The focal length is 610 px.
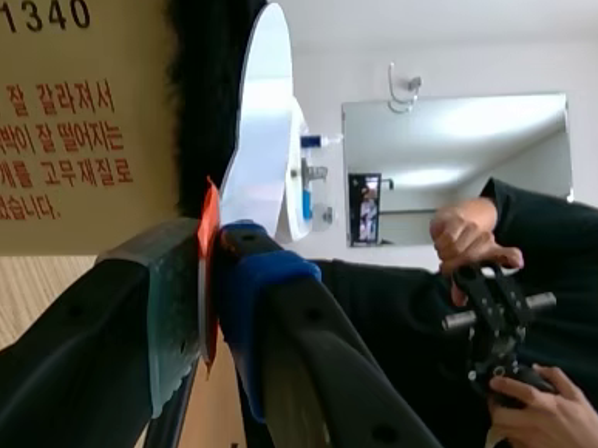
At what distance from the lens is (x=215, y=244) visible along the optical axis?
12.3 cm

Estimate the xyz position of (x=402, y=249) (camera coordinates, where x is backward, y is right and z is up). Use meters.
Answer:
(-2.512, 0.422, -0.105)

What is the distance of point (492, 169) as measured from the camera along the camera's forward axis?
2830mm

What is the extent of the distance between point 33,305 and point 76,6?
0.615ft

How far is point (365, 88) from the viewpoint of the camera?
2.404 m

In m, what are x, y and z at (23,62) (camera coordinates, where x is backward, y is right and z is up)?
(-0.119, -0.055, 0.033)

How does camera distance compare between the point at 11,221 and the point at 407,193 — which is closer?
the point at 11,221

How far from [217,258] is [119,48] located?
0.045m

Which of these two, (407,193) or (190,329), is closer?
(190,329)

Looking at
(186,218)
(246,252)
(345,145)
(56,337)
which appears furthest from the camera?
(345,145)

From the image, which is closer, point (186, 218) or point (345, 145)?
point (186, 218)

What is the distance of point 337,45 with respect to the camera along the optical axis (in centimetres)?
233.4

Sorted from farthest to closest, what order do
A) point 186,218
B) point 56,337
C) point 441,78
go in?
1. point 441,78
2. point 186,218
3. point 56,337

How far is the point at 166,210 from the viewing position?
13.7cm

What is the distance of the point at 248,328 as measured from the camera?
0.332ft

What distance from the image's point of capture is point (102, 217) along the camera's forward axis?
0.458ft

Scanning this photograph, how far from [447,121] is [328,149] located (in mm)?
508

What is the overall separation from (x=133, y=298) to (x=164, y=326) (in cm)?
1.3

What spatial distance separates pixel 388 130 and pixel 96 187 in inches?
97.68

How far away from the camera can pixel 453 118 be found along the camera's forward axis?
8.060 feet

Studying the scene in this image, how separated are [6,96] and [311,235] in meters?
2.263

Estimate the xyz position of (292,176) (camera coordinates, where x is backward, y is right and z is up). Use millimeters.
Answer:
(-2166, -24, 168)

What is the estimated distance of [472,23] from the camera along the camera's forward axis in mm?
2146
